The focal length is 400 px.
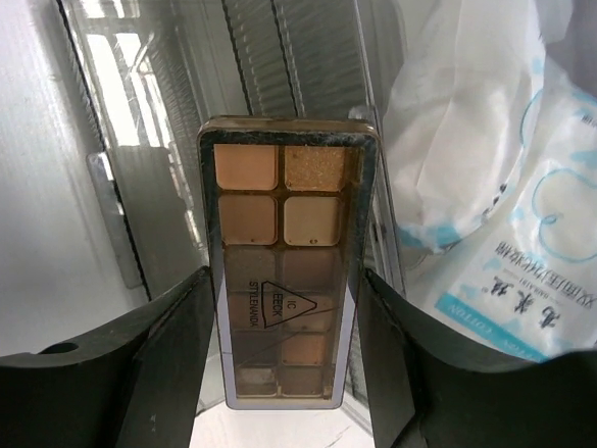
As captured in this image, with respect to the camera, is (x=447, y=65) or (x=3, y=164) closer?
(x=447, y=65)

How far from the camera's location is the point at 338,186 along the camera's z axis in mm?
120

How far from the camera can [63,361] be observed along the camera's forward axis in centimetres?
6.0

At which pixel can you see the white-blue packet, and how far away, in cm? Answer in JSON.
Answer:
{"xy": [507, 185], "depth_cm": 14.7}

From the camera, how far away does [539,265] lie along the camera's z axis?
17.8 centimetres

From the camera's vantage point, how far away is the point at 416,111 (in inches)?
6.16

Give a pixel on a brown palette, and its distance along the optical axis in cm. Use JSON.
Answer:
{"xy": [284, 267], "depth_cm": 13.5}

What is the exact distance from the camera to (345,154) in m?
0.115

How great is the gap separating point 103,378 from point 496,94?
0.153 meters

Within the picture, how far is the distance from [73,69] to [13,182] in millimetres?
70

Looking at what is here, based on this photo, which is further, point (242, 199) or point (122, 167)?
point (122, 167)

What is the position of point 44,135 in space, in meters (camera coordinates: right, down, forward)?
(-0.140, -0.049, 0.220)

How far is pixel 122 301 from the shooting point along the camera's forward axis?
251 mm

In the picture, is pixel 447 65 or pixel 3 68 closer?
pixel 447 65

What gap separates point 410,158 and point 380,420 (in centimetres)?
8.6

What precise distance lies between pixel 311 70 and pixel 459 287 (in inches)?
4.65

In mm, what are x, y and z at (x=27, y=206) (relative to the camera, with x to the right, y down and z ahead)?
(-149, -10, 220)

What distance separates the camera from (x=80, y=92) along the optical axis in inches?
8.89

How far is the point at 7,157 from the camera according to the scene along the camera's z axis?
0.213 meters
